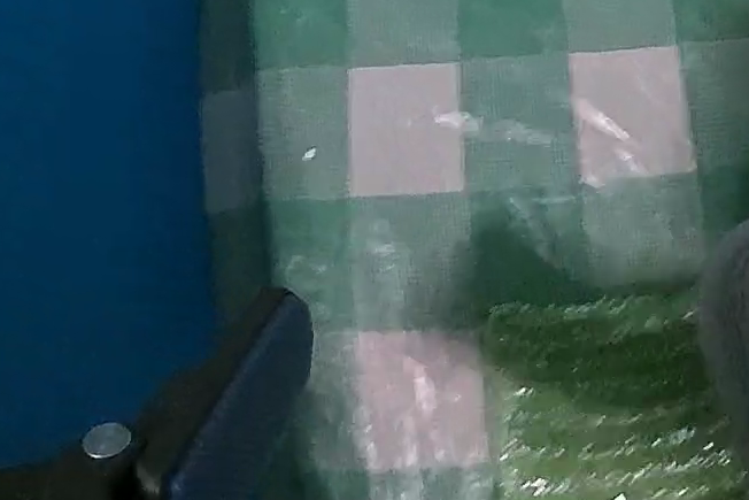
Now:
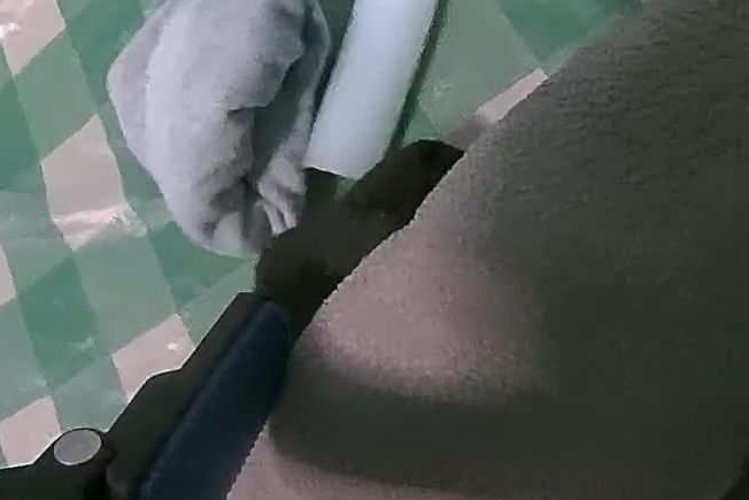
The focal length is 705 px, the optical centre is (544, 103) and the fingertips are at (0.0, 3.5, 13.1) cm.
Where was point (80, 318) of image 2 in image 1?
[543, 5]
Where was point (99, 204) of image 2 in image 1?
out of view
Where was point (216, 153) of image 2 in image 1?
out of view
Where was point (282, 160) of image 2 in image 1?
out of view
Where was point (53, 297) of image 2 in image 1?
out of view
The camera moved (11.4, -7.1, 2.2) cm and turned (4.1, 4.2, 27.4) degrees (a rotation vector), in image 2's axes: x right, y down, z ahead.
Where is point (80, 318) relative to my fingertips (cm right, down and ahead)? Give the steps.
Match in image 1: (543, 5)
Lens distortion: too large to triangulate
Estimated depth ≈ 16.8 cm
Right of the camera ≈ -13.7 cm
Down from the camera ≈ 6.4 cm
From the fingertips = (right, down, depth) − fingertips = (-13.7, 6.4, 16.8) − (0.0, 3.5, 13.1) = (-13.7, 2.9, 3.7) cm
If I closed now, would that point be between the fingertips? no
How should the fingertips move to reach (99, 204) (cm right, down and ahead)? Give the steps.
Match in image 1: out of view, so can't triangulate
Estimated depth ≈ 17.7 cm
Right of the camera ≈ -13.2 cm
Down from the camera ≈ 3.0 cm
From the fingertips = (right, down, depth) − fingertips = (-13.2, 3.0, 17.7) − (0.0, 3.5, 13.1) = (-13.2, -0.5, 4.6) cm
If I closed now, would that point be between the fingertips? no
